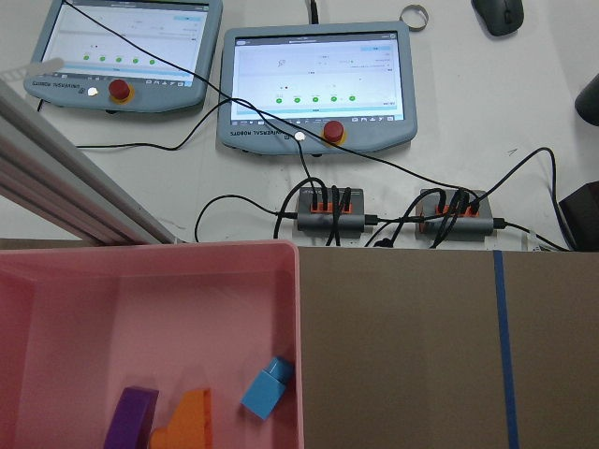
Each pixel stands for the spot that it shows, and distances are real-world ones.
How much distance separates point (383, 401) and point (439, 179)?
1.120 feet

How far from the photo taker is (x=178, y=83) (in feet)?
2.250

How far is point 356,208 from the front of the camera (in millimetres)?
608

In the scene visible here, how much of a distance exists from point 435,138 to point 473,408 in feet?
1.288

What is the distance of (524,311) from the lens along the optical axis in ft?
1.572

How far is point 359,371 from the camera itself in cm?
46.7

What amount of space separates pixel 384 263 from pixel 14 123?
381 millimetres

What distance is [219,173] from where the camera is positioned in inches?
26.34

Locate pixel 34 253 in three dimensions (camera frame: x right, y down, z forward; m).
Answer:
(-0.255, 0.030, 0.413)

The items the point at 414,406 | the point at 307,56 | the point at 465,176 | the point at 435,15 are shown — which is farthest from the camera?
the point at 435,15

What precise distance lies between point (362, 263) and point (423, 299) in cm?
7.9

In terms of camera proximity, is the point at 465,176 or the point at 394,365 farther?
the point at 465,176

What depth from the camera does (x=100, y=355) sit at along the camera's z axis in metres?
0.479

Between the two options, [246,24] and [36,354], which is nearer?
[36,354]

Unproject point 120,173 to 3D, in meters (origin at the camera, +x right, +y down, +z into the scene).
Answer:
(-0.282, -0.078, 0.677)

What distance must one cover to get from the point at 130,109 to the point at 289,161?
26.3 cm

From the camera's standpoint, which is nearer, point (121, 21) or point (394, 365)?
point (394, 365)

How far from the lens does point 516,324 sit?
0.475m

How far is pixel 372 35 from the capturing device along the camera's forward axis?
69.6 cm

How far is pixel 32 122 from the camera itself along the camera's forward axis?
248 mm

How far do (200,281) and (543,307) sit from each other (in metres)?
0.386

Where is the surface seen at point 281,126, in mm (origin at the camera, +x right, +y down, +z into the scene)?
(-29, -145, 651)

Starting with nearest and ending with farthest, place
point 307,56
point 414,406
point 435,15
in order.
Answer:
1. point 414,406
2. point 307,56
3. point 435,15
